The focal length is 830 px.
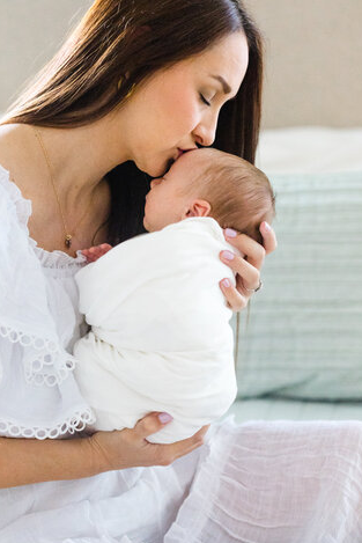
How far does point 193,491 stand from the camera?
1.25 m

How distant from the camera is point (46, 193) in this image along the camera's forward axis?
1.24 m

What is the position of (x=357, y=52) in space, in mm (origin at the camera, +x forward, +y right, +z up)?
(2166, 462, 571)

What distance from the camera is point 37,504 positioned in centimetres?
112

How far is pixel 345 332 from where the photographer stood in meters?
1.68

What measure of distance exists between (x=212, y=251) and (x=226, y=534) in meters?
0.43

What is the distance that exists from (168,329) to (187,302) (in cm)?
4

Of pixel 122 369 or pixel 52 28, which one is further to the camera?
pixel 52 28

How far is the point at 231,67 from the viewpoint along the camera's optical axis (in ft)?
4.15

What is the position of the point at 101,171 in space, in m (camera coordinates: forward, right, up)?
(1.32, -0.13, 0.16)

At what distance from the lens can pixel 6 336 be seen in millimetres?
1055

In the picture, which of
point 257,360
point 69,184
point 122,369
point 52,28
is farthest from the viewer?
point 52,28

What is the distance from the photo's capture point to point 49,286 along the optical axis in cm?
116

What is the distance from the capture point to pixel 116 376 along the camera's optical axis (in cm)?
109

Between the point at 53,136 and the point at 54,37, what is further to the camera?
the point at 54,37

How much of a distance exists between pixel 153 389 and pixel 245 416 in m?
0.63

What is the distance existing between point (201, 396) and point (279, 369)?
26.1 inches

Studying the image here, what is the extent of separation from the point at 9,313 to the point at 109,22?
1.60 feet

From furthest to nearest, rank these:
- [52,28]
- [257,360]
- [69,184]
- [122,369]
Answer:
[52,28] > [257,360] > [69,184] > [122,369]

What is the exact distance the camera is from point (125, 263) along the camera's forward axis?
1106 mm

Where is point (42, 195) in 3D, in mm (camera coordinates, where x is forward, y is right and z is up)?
(1232, -206, 113)

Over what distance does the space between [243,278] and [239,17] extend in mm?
411

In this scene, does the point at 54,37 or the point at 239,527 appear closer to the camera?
the point at 239,527
